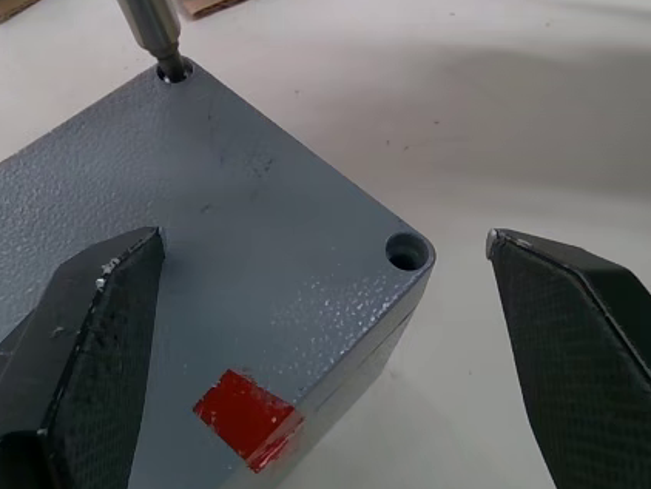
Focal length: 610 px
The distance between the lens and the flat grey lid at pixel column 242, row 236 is 10.8 centimetres.
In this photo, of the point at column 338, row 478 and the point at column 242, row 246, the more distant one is the point at column 338, row 478.
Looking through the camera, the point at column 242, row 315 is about 10.1 centimetres away.
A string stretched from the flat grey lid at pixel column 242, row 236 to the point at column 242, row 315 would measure 1.5 centimetres.
